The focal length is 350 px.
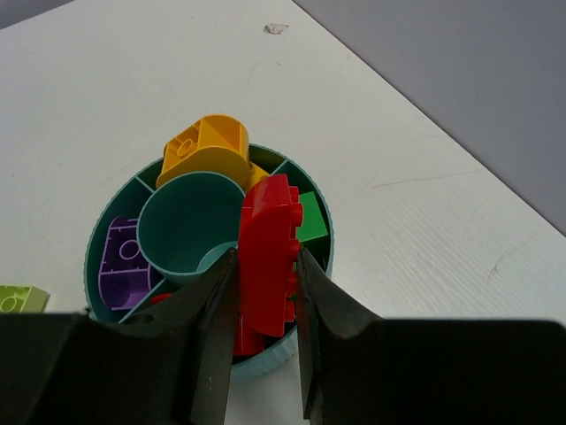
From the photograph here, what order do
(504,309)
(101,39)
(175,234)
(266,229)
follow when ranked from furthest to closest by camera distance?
1. (101,39)
2. (504,309)
3. (175,234)
4. (266,229)

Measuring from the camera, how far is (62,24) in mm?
509

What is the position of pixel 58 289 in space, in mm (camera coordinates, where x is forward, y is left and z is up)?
(301, 198, -63)

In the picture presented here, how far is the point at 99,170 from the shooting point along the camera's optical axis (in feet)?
1.19

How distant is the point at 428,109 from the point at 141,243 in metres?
0.31

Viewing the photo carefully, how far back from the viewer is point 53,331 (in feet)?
0.11

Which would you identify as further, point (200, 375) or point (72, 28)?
point (72, 28)

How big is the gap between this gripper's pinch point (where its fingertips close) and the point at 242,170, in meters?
0.07

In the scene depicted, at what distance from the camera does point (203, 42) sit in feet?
1.48

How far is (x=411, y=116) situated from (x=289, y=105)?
5.10 inches

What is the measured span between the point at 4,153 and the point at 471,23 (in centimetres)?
48.6

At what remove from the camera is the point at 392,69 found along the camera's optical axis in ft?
1.22

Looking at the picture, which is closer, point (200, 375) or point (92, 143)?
point (200, 375)

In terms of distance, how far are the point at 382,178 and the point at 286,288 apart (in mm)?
218

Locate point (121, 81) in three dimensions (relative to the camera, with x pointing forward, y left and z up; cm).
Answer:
(43.0, 20.3, 17.0)

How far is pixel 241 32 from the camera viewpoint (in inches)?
17.93

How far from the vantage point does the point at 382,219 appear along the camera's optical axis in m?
0.30

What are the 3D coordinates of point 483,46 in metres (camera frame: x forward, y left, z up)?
(0.266, -0.156, 0.133)

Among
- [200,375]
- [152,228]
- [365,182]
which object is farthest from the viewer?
[365,182]

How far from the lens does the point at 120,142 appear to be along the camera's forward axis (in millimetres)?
380

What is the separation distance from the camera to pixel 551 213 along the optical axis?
0.933 ft

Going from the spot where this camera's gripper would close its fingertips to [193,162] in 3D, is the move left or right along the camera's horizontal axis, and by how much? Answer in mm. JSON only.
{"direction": "left", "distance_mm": 45}

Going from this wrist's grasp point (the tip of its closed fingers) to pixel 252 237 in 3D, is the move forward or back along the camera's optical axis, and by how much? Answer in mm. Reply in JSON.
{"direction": "back", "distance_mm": 20}

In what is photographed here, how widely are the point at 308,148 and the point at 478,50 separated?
16.4cm

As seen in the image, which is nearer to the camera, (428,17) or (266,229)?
(266,229)

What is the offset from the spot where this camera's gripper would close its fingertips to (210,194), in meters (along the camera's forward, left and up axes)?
(0.057, 0.037, 0.030)

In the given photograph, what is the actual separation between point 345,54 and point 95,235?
0.34 meters
